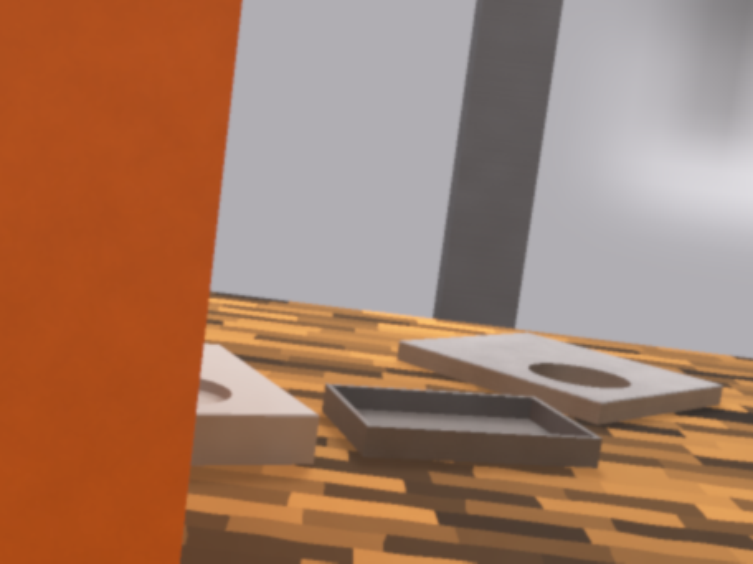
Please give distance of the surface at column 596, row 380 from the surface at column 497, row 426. 10.7 centimeters
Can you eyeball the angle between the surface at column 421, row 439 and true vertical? 0°
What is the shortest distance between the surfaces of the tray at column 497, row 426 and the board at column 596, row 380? 2.6 centimeters
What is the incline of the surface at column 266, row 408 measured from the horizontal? 2°
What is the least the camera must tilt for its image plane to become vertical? 8°
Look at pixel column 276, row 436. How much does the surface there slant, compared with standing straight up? 0°
